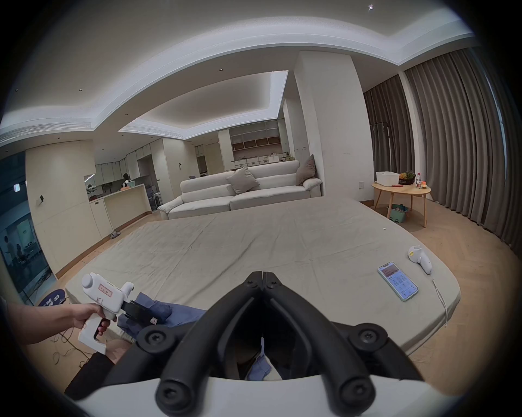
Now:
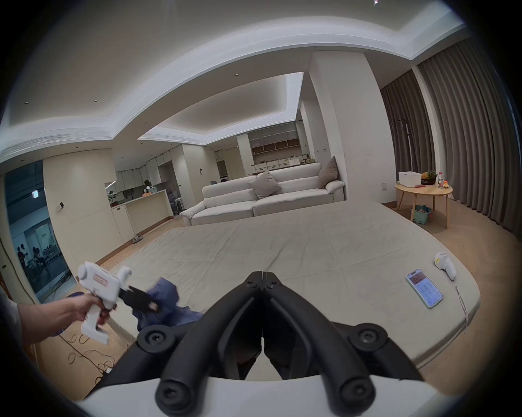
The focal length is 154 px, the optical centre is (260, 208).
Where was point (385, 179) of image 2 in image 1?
[362, 178]
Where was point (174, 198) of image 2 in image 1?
[152, 192]
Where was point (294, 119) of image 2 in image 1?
[276, 117]
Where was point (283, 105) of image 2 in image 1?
[266, 103]
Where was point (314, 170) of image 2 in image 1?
[293, 168]
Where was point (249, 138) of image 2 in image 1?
[230, 134]
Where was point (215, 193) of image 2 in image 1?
[193, 188]
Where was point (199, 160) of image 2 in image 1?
[179, 154]
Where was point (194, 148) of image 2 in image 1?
[174, 142]
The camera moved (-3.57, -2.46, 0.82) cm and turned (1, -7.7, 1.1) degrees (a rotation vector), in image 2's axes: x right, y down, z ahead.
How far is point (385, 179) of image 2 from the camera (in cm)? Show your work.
In image 1: (362, 178)
Lens distortion: too large to triangulate
Estimated depth ~ 163.4 cm
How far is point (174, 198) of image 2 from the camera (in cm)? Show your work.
In image 1: (152, 192)
Lens distortion: too large to triangulate
Estimated depth ~ 532.2 cm
